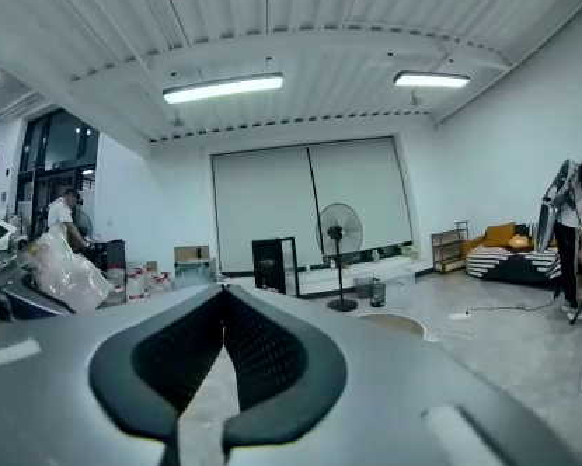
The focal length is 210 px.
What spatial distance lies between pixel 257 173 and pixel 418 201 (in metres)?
2.96

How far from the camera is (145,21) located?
86.5cm

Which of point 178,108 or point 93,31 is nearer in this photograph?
point 93,31

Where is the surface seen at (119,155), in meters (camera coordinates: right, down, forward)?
(-3.286, -1.442, 3.047)

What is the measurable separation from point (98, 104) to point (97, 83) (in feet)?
1.85

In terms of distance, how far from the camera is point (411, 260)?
374.4 cm

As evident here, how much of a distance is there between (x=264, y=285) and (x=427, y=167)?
11.871ft

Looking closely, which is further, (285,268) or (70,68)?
(285,268)

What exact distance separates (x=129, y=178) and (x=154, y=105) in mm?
1809

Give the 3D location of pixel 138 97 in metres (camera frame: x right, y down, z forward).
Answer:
(-1.768, -1.602, 1.751)

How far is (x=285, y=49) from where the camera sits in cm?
146.8

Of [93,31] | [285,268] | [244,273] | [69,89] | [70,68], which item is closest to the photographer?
[93,31]

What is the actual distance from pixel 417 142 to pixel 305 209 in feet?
8.47

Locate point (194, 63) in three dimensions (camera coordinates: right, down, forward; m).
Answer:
(-0.793, -1.511, 1.379)

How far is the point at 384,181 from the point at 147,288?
169.63 inches

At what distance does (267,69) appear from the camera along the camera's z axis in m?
1.90

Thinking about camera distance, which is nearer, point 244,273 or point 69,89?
point 69,89

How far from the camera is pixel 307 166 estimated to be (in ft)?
12.12

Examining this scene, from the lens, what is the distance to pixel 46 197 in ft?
10.30

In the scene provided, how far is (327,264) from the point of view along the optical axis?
3768 mm

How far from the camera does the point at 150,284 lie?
259.5 centimetres

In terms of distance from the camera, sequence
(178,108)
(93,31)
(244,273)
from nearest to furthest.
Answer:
1. (93,31)
2. (178,108)
3. (244,273)

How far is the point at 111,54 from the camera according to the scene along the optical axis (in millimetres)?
1012
